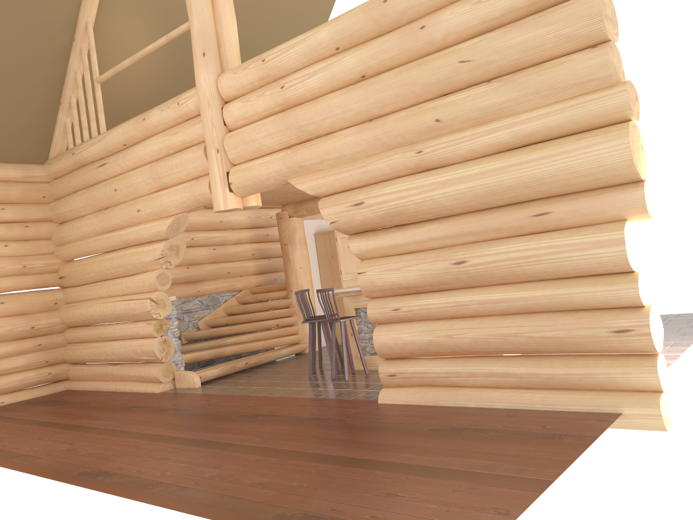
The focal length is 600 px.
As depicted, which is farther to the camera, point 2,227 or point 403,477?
point 2,227

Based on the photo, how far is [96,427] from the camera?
7605mm

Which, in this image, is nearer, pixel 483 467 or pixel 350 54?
pixel 483 467

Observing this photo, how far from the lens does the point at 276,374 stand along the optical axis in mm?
9842

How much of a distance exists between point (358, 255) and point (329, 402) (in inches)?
70.4

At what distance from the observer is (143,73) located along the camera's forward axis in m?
12.1

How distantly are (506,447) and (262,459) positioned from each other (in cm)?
208

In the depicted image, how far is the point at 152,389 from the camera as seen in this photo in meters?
9.77

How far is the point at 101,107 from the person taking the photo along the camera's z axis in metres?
10.6

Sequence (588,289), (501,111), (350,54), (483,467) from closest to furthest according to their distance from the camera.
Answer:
(483,467) < (588,289) < (501,111) < (350,54)

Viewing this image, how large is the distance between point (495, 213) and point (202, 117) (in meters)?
4.51

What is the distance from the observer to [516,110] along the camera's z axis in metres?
5.68

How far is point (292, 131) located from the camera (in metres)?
7.47

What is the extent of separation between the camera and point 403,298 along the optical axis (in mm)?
6625

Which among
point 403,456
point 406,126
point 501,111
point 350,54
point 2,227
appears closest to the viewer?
point 403,456

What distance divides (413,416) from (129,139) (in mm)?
6754

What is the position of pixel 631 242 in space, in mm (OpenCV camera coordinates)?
(2476, -150, 5210)

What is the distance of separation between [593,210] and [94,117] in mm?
8944

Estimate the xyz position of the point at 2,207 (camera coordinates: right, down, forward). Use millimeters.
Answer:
(-6305, -961, 10995)

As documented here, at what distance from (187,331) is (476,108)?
7.79m

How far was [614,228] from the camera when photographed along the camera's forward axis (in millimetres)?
5183

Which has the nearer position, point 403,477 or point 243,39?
point 403,477

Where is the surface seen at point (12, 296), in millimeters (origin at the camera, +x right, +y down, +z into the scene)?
(-6172, 682, 11091)
